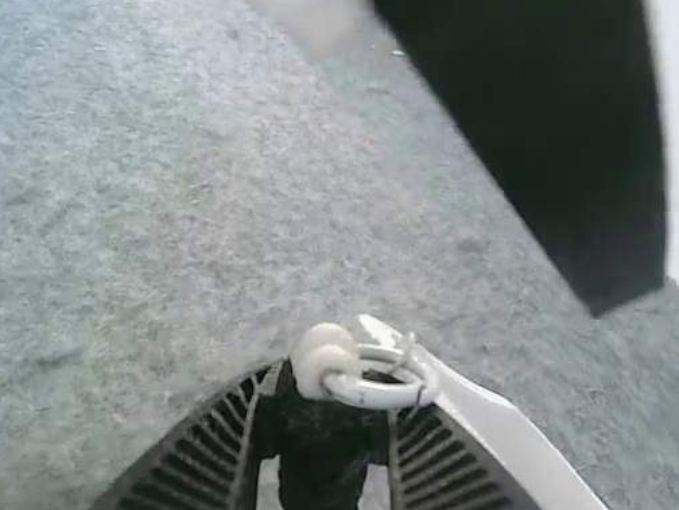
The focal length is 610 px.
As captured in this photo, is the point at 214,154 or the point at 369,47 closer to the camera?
the point at 214,154

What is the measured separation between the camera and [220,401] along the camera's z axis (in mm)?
116

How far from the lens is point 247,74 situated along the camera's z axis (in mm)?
464

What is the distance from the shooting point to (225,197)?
36.3 centimetres

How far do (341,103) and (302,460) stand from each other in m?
0.395

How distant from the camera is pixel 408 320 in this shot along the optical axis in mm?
337

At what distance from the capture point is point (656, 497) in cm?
30.2

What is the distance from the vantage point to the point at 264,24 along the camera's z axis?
20.71 inches

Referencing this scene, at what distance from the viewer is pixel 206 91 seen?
1.424 ft

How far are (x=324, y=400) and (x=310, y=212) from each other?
270 millimetres

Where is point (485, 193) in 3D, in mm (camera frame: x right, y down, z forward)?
(109, -46, 448)

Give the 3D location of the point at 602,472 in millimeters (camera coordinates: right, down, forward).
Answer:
(133, 110, 303)

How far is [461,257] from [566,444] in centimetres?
13.1

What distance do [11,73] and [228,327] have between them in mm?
224

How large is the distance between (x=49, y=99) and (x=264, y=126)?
0.133 metres

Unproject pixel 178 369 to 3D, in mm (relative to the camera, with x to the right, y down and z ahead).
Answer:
(-73, 52, 280)

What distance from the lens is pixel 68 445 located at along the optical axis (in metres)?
0.244

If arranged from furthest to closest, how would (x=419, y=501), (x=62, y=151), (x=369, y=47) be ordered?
(x=369, y=47)
(x=62, y=151)
(x=419, y=501)

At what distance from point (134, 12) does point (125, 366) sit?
31.8cm

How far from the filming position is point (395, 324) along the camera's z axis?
0.332 metres

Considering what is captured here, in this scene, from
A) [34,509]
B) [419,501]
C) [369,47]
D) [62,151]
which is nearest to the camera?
[419,501]

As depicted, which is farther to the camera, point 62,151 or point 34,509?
point 62,151

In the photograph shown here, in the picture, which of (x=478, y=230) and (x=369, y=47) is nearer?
(x=478, y=230)
